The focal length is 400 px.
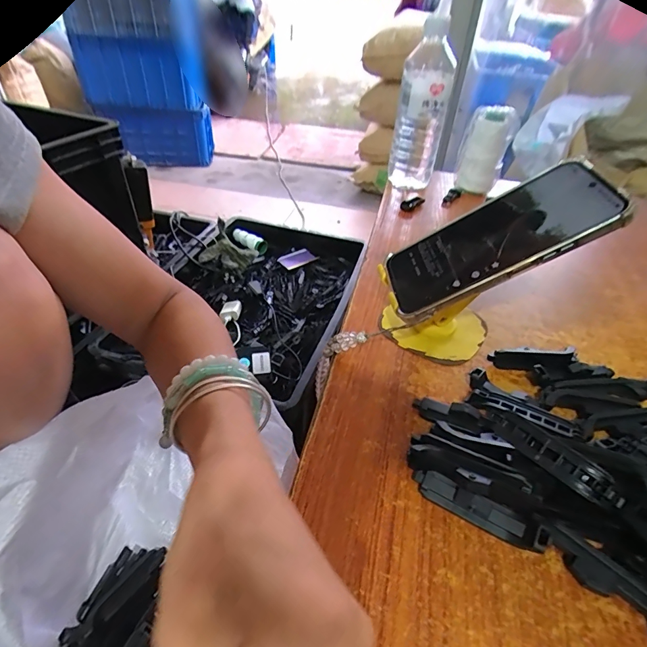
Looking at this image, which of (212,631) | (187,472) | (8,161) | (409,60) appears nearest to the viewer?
(212,631)

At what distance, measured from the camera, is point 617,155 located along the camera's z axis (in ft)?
2.893

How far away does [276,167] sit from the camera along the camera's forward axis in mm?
2371

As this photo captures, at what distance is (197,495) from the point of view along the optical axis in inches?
5.84

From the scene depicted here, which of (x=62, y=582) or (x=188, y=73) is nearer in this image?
(x=62, y=582)

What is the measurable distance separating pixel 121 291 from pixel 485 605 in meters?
0.284

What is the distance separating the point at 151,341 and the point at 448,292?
0.723 feet

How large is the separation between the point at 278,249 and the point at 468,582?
0.994 metres

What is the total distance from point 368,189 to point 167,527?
76.41 inches

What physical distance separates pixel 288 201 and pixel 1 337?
185.1 centimetres

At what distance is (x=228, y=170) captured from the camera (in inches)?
88.96

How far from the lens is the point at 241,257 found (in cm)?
100.6

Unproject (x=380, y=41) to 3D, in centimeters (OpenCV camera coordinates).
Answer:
(25.6, -126.1, 177.9)

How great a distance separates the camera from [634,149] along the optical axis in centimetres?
86.1

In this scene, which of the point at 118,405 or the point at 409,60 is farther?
the point at 409,60

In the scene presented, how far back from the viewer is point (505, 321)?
38.5cm

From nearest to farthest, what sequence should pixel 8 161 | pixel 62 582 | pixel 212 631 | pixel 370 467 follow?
pixel 212 631
pixel 8 161
pixel 370 467
pixel 62 582

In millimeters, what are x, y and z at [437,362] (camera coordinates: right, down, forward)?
(97, 33, 339)

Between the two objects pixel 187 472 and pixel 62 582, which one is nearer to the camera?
pixel 62 582

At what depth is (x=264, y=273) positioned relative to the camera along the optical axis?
40.59 inches

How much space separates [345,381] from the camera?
31.6 cm

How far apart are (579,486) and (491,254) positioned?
159mm

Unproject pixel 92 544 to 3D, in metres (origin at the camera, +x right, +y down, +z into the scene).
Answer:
(-0.191, 0.183, 0.327)
